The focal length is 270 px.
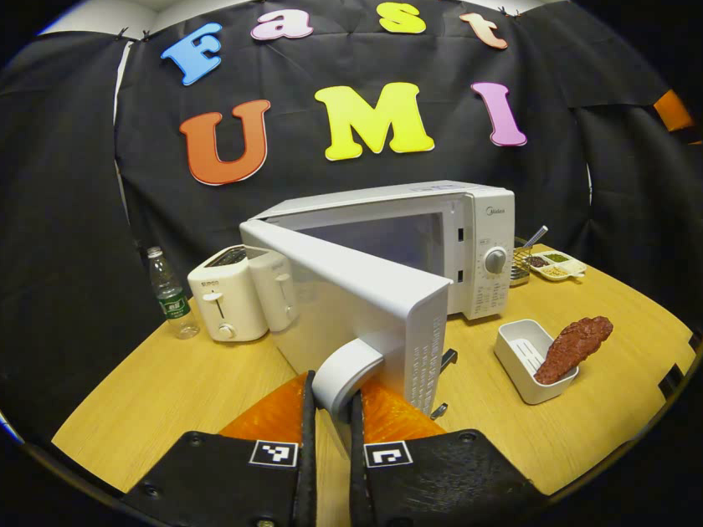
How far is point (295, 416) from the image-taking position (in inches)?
3.65

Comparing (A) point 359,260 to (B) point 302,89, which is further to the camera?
(B) point 302,89

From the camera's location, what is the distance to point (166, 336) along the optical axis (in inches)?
18.26

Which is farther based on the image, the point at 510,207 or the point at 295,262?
the point at 510,207

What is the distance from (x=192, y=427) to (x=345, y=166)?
2.633ft

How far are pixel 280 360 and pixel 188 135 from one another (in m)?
0.786

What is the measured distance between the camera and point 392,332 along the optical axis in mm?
111

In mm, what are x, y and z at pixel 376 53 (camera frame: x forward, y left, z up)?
(639, -100, 807)

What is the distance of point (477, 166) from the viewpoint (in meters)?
0.764

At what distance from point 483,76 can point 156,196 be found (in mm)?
1214

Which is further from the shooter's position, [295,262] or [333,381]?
[295,262]

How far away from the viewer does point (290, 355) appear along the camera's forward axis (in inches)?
12.86

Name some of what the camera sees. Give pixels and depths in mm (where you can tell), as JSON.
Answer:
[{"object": "door handle", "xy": [347, 373], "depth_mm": 114}, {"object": "plastic bottle", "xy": [168, 292], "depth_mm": 423}, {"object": "white microwave oven", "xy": [466, 241], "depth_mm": 384}, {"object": "small white tray", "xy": [522, 352]}, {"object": "white toaster", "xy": [236, 289], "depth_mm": 417}]

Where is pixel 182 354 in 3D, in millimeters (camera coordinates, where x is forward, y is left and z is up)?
(406, 317, -200)

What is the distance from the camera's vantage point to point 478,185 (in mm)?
426

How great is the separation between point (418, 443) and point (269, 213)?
393 mm

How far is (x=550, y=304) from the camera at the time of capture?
41.5 cm

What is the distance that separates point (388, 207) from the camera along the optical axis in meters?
0.368
